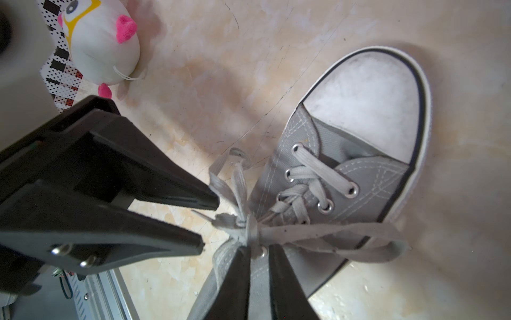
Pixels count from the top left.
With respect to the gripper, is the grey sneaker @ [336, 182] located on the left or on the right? right
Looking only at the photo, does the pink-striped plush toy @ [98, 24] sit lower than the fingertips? no
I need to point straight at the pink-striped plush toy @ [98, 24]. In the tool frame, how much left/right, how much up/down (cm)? left by 22.3 centimetres / up by 13.0 centimetres
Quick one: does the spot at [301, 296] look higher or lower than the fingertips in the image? lower
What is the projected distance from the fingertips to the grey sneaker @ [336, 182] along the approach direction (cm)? approximately 2.6 centimetres
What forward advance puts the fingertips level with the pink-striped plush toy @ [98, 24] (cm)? approximately 23.4 centimetres
